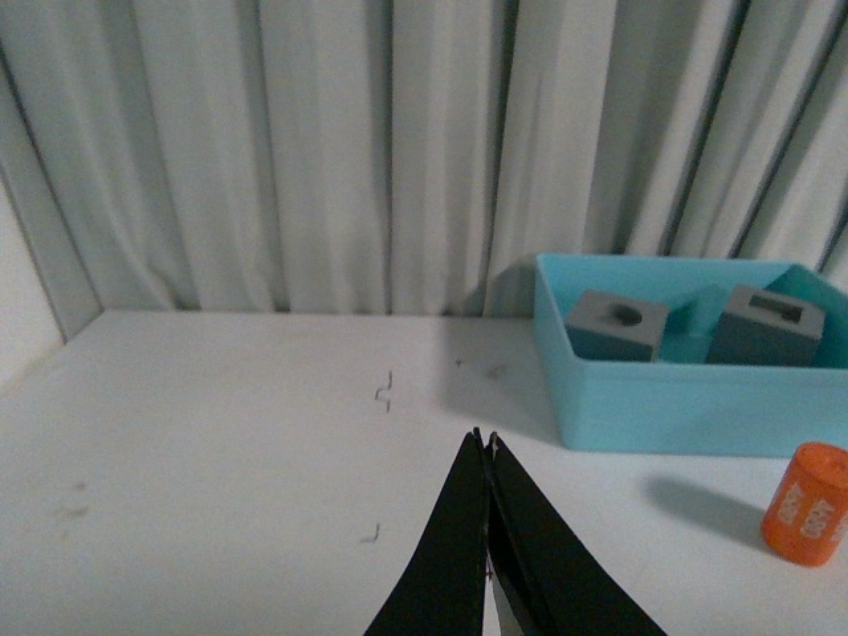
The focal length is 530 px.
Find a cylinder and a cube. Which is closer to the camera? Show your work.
Cylinder: pixel (804, 524), depth: about 36.8 cm
Cube: pixel (766, 327), depth: about 52.2 cm
Depths: 36.8 < 52.2
Answer: cylinder
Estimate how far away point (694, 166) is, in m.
0.604
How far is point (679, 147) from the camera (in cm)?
57.6
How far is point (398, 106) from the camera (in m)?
0.547
